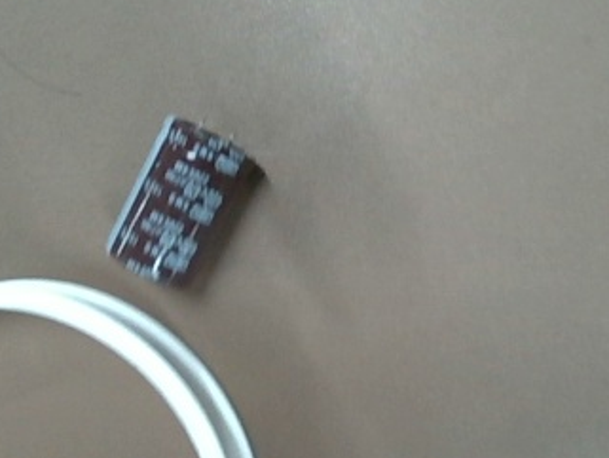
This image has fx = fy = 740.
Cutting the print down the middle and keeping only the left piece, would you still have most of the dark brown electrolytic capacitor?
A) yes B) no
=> A
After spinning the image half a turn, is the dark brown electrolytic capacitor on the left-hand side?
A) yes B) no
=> B
